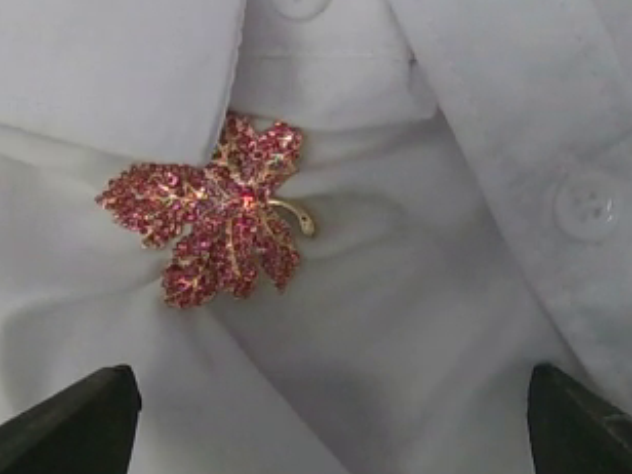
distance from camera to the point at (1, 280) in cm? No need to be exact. That's 16 cm.
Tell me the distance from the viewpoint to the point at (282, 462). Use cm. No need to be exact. Approximately 16 cm.
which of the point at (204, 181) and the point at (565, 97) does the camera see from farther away The point at (204, 181).
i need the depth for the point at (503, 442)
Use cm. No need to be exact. The camera is 16 cm from the point at (503, 442).
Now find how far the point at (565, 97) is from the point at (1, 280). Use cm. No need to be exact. Around 11 cm, point to point.
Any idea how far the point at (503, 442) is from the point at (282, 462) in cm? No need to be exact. About 5 cm, straight-line.
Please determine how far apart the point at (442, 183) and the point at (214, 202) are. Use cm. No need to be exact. Roughly 5 cm.
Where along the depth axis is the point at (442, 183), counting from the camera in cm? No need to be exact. I'd estimate 16 cm.
